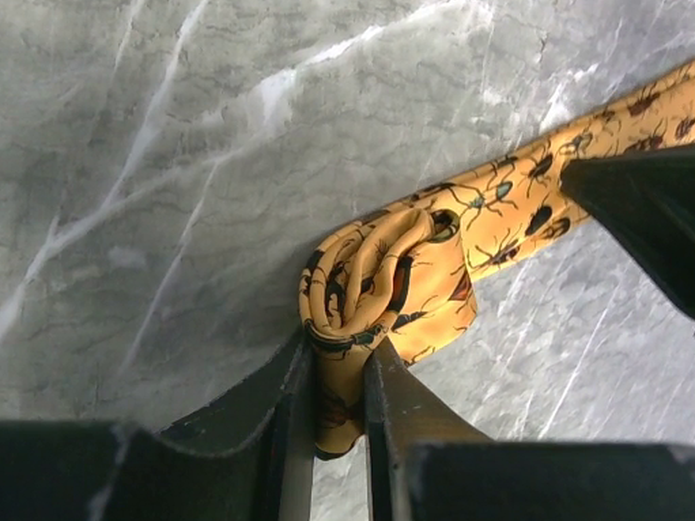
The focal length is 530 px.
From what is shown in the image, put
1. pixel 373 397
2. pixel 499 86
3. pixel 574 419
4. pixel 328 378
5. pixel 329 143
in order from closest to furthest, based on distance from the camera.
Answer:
pixel 373 397, pixel 328 378, pixel 329 143, pixel 499 86, pixel 574 419

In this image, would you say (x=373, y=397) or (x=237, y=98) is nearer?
(x=373, y=397)

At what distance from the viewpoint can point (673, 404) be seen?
0.47m

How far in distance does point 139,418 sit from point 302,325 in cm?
5.3

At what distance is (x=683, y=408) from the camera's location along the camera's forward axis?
0.50 metres

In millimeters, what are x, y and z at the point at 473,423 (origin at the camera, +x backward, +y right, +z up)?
(-257, 62, -80)

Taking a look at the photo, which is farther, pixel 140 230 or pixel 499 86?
pixel 499 86

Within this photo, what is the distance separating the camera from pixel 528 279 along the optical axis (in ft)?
0.82

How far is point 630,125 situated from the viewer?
0.24 m

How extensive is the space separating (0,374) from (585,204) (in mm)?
212

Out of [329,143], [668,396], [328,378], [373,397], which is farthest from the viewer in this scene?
[668,396]

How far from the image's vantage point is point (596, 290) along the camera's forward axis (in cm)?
29.9

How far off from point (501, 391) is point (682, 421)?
0.36 m

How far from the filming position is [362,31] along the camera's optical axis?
0.507 feet

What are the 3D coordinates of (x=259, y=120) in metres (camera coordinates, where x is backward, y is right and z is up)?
(-0.143, -0.023, 0.037)

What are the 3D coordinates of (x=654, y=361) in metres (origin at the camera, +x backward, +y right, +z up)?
(-0.401, 0.238, -0.078)

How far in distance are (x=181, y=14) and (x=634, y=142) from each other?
0.21m

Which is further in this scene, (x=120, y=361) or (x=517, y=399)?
(x=517, y=399)

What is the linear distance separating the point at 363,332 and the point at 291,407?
0.142ft

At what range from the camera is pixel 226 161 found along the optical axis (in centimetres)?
14.0

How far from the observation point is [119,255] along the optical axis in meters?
0.13

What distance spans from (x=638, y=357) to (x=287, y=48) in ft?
1.15

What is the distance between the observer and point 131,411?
0.14m
